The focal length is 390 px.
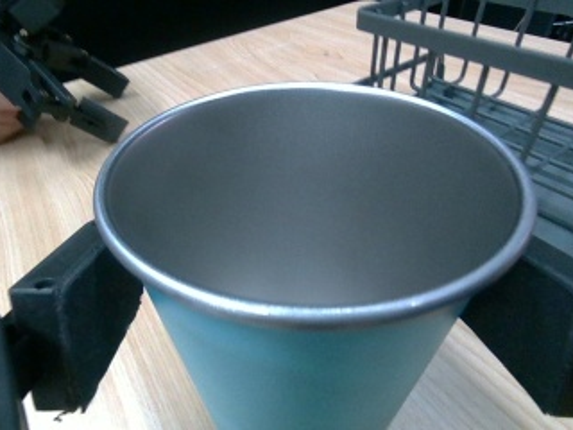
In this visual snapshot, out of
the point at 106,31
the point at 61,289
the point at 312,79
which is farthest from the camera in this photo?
the point at 106,31

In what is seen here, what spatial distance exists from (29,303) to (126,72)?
440 mm

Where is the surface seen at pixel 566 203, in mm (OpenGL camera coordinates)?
(138, 6, -203)

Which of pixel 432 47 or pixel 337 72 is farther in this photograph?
pixel 337 72

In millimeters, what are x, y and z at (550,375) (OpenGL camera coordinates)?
(46, -28, -71)

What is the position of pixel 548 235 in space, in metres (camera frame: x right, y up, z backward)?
(0.124, -0.010, -0.195)

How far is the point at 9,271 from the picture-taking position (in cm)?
21.1

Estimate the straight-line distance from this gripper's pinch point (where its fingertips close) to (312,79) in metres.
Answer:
0.317

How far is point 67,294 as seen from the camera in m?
0.061

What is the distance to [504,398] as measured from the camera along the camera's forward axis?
0.157m

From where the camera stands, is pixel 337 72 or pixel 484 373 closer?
pixel 484 373

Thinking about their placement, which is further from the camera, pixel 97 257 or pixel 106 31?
pixel 106 31

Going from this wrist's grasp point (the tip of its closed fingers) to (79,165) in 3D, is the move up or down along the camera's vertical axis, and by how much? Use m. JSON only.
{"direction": "up", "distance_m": 0.047}

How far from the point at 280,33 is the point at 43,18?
0.312 metres

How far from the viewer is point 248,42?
49.0 cm

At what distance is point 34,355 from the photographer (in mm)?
62

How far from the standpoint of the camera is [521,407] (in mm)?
154

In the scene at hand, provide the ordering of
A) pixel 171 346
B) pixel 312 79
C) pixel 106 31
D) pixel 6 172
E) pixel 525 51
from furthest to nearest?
pixel 106 31
pixel 312 79
pixel 6 172
pixel 171 346
pixel 525 51

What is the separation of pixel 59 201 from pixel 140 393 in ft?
0.532

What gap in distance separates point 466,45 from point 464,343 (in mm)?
126

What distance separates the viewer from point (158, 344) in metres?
0.175

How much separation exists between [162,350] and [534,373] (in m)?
0.146

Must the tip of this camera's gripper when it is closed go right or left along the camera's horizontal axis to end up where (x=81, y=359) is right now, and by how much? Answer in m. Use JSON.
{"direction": "left", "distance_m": 0.036}

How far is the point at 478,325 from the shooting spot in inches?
3.42

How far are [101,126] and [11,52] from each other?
7.5 centimetres

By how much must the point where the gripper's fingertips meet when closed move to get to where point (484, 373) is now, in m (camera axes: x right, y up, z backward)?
(0.080, -0.056, -0.051)

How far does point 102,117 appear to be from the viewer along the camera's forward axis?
0.293 meters
